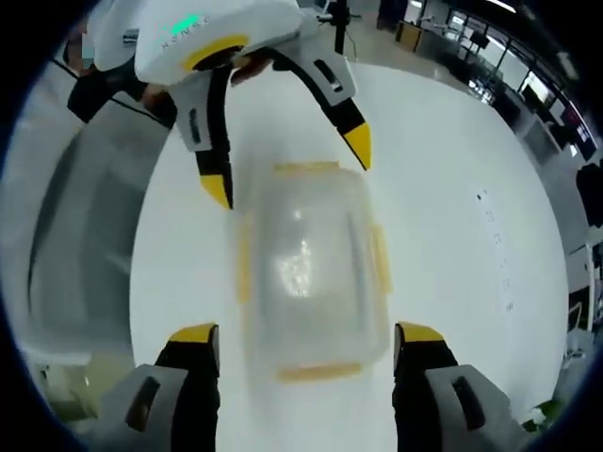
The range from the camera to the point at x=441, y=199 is 0.254 metres.
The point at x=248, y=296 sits 0.206 metres from the camera.
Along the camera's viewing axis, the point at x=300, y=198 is 0.250 metres out.
